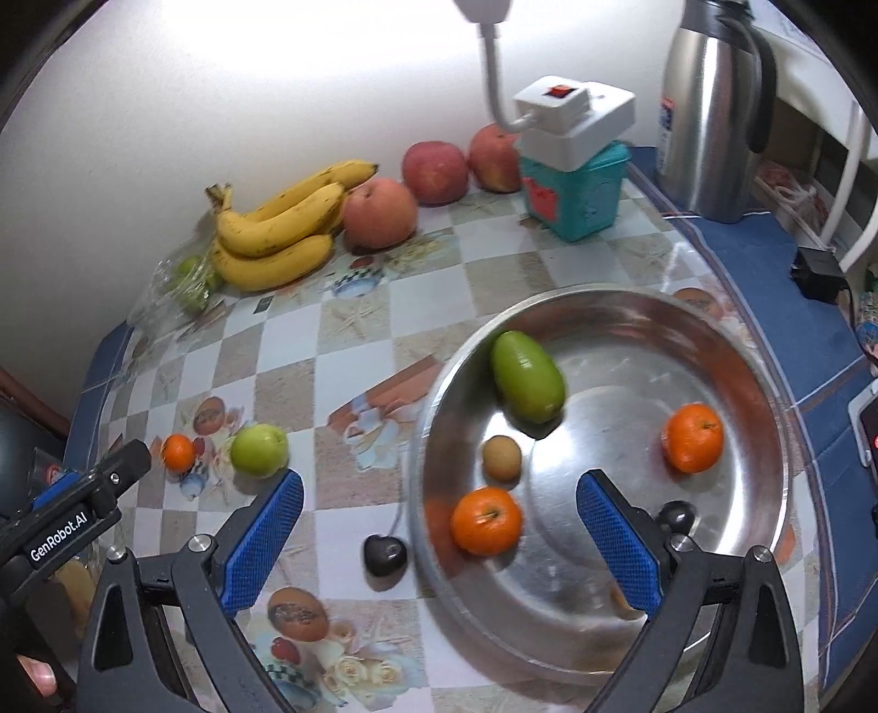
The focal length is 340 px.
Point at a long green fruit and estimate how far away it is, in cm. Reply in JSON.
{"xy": [527, 384], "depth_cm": 18.1}
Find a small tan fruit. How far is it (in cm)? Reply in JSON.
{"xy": [501, 459], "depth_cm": 17.7}
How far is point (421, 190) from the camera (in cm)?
31.4
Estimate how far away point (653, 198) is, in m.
0.278
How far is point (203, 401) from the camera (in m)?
0.284
